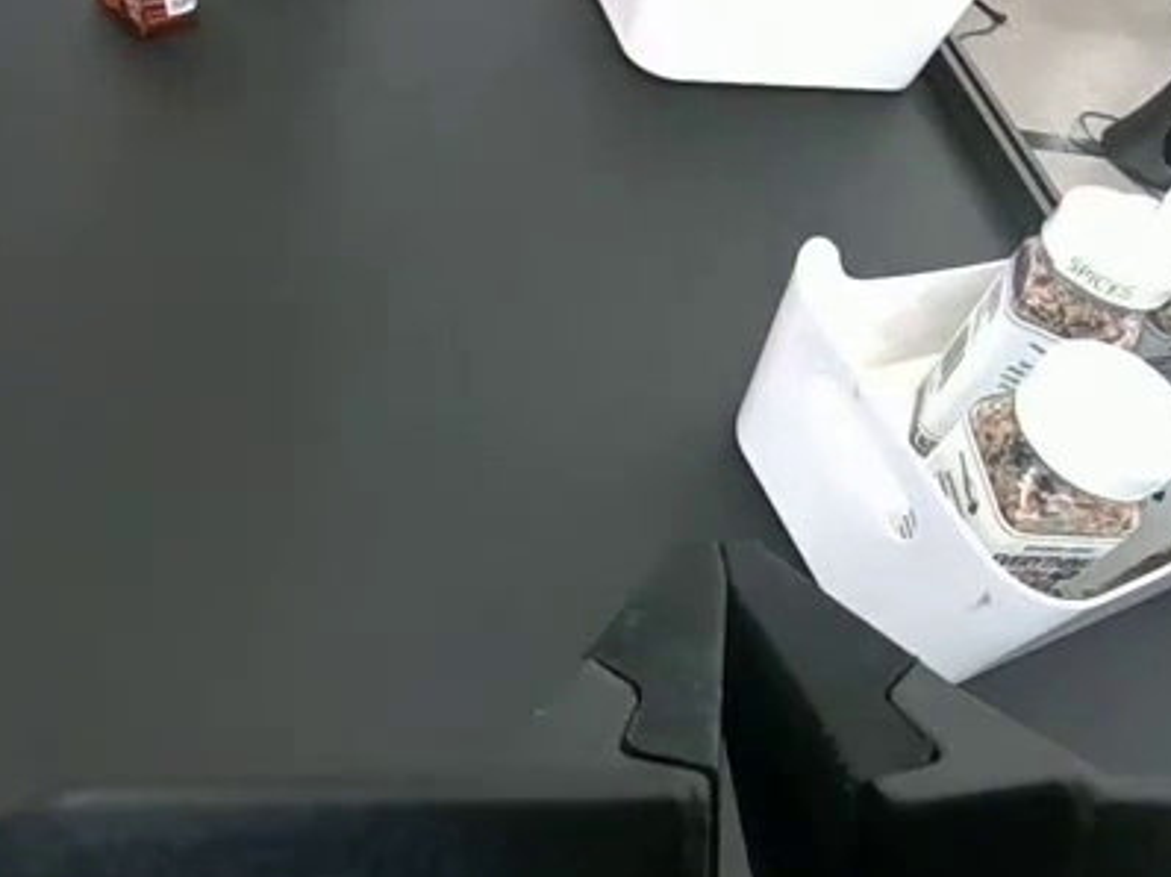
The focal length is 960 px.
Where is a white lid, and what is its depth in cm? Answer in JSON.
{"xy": [1104, 419], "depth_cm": 24.9}
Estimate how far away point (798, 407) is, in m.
0.313
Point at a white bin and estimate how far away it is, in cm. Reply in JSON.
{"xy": [745, 7], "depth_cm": 46.2}
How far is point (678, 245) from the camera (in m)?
0.415
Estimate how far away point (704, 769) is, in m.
0.060
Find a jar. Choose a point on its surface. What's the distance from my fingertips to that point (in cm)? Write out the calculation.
Where the fingertips would meet: at (719, 577), depth ≈ 10.9 cm
Jar: at (1051, 463), depth ≈ 24.7 cm
Ahead = object depth − fingertip depth = 24.7 − 10.9 = 13.8 cm
Right of the fingertips ≈ 10.0 cm
Down from the fingertips ≈ -0.6 cm
Total distance = √(ahead² + right² + down²) = √(13.8² + 10.0² + (-0.6)²) = 17.1 cm
